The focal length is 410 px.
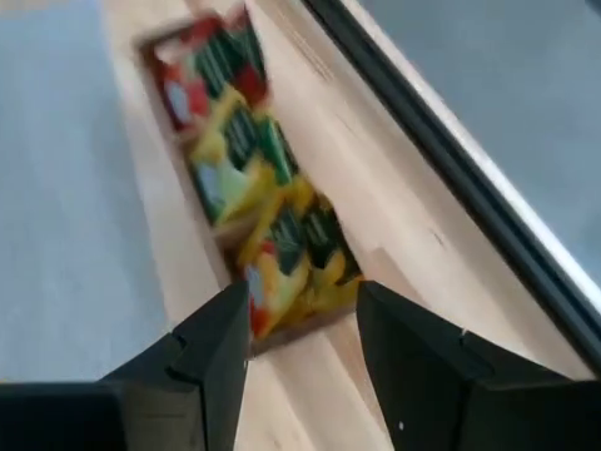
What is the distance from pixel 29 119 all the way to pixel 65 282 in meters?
0.15

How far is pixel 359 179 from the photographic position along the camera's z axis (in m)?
0.32

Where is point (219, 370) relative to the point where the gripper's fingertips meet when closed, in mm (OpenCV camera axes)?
(-16, 6, -41)

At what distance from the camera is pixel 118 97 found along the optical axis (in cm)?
34.4

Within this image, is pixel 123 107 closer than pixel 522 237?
No

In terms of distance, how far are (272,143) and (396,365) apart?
0.19m

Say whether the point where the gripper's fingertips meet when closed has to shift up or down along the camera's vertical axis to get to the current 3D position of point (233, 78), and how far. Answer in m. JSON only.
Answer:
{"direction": "up", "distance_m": 0.119}

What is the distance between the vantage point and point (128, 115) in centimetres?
33.9

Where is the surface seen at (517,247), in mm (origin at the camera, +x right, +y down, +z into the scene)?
(152, 15, 296)

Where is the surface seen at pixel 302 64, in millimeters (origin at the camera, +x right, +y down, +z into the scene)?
(1, -140, 355)

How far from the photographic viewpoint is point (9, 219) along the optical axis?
12.15 inches

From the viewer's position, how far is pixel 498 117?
129.1 centimetres

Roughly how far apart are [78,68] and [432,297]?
359mm

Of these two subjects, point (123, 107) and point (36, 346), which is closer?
point (36, 346)

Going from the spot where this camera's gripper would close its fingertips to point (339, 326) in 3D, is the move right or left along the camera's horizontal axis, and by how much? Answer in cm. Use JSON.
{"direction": "right", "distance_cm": 2.4}

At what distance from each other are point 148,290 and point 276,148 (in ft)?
0.47

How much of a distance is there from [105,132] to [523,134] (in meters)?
1.27

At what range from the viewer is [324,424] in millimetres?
267

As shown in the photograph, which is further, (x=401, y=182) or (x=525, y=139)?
(x=525, y=139)

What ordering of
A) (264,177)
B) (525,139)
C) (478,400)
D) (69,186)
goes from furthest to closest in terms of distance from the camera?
(525,139)
(69,186)
(264,177)
(478,400)

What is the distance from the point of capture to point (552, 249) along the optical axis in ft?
0.95

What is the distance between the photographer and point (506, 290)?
0.29 meters

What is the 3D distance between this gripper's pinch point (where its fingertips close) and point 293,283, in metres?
0.12

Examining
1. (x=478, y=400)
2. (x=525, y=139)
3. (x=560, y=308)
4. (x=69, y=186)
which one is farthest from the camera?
(x=525, y=139)

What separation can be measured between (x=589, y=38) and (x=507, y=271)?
1489mm

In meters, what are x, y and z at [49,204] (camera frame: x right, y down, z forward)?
(-0.203, -0.017, 0.313)

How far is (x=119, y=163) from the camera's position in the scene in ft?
1.07
